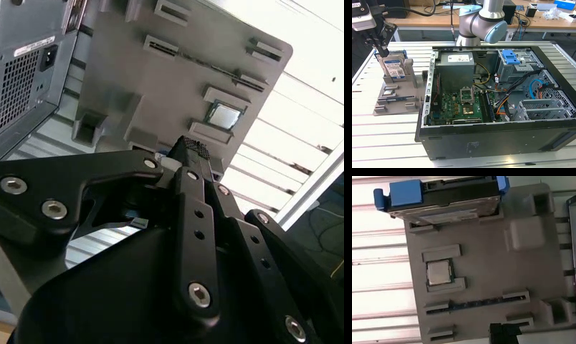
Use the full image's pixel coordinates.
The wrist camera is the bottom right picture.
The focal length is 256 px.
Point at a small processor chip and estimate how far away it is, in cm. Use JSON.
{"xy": [438, 270], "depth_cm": 35.8}
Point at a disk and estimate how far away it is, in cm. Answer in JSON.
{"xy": [442, 202], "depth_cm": 22.3}
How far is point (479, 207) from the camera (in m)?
0.267
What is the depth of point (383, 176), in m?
0.380
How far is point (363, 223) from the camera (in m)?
0.375
